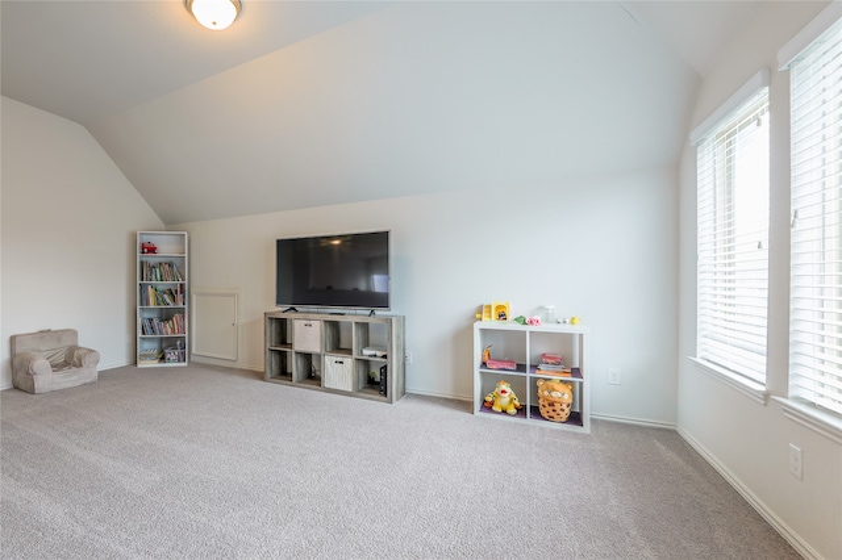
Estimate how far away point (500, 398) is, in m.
2.535
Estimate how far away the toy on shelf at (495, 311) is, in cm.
271.9
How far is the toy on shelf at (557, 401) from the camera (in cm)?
234.8
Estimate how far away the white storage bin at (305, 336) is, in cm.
321.9
